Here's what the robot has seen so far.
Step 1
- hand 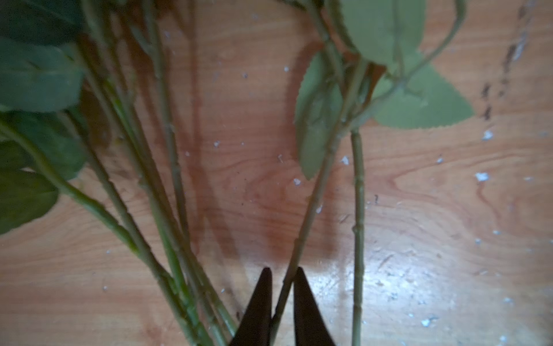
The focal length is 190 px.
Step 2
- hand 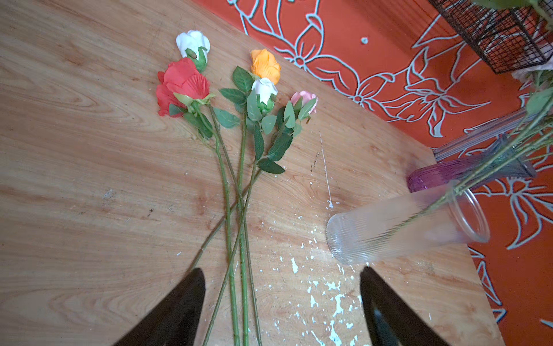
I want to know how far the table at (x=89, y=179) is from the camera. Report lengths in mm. 225
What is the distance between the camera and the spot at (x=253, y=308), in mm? 251
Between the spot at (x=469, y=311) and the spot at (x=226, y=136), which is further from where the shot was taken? spot at (x=469, y=311)
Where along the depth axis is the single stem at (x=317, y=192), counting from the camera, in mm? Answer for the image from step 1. 102
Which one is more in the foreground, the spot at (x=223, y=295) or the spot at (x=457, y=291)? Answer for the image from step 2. spot at (x=223, y=295)
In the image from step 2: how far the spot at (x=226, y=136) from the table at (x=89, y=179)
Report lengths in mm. 183
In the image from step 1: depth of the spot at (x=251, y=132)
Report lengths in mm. 104
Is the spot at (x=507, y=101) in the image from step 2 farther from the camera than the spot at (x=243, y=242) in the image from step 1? Yes
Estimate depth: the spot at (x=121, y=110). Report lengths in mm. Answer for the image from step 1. 92
